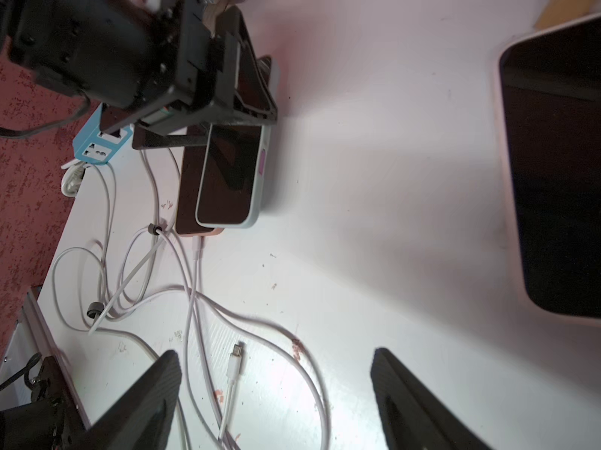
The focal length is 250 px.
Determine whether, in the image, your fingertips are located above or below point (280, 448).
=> Above
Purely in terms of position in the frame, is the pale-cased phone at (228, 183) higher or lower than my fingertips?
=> Higher
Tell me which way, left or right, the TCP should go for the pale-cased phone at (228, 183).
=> Left
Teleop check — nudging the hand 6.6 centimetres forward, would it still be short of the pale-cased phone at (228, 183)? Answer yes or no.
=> Yes
